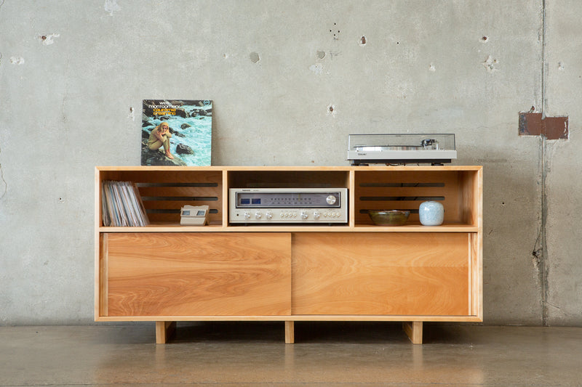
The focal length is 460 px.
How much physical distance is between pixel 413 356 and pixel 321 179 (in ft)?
3.46

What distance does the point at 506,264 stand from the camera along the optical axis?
8.73 feet

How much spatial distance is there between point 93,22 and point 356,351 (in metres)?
2.31

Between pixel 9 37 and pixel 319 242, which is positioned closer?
pixel 319 242

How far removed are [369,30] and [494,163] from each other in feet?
3.44

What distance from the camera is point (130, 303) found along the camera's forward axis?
222cm

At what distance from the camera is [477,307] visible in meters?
2.21

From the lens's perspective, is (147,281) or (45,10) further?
(45,10)

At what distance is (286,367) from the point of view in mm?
1983

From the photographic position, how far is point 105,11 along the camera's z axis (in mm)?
2662

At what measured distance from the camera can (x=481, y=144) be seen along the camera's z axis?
8.72 ft

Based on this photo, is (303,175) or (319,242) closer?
(319,242)

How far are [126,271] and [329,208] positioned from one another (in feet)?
3.37

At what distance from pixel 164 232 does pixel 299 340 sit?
34.7 inches

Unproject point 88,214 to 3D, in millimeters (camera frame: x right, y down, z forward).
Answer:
(-1165, 121, 2658)

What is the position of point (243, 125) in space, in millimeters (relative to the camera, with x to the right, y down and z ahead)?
(-275, -390, 2668)

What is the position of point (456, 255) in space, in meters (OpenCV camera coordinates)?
(0.80, 0.30, 2.25)

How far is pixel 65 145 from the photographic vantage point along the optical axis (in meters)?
2.66

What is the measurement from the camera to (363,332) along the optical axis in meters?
2.53

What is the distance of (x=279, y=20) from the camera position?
8.72ft

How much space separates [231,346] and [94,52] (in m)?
1.82
